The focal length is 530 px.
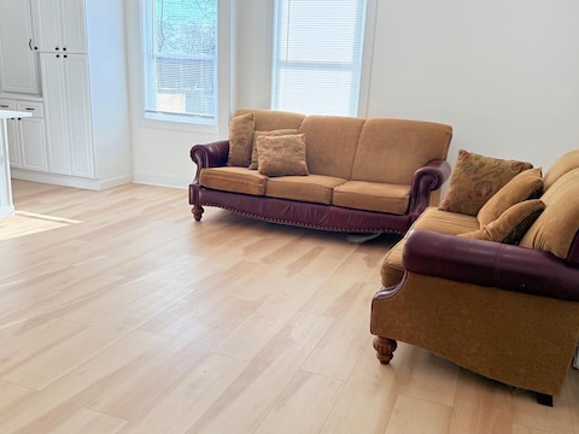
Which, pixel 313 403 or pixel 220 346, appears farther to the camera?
pixel 220 346

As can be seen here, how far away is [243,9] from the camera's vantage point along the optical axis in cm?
519

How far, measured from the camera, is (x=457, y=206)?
343cm

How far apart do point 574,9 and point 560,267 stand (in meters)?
3.02

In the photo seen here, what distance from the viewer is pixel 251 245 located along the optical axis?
4108 mm

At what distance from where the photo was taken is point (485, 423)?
208 cm

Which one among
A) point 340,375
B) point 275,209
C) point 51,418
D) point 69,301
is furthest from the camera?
point 275,209

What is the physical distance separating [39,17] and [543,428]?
5.53m

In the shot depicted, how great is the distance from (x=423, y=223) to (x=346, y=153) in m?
1.67

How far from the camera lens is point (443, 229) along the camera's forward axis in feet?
9.79

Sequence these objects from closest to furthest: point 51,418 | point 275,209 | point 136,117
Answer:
point 51,418 < point 275,209 < point 136,117

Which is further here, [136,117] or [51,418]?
[136,117]

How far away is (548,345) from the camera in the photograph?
215 cm

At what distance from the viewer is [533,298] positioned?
2.12 metres

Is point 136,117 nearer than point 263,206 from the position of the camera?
No

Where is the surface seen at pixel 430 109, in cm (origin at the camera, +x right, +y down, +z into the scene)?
(124, -95, 469)

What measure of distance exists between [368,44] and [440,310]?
3.15 meters

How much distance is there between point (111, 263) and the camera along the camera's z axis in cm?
359

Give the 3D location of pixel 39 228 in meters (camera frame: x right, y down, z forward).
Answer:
(-2.00, 0.09, 4.28)

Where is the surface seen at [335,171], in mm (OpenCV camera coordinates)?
(410, -399, 4704)

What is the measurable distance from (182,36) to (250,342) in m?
3.86

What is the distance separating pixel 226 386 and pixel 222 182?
8.11ft

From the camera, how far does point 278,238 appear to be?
14.2 ft
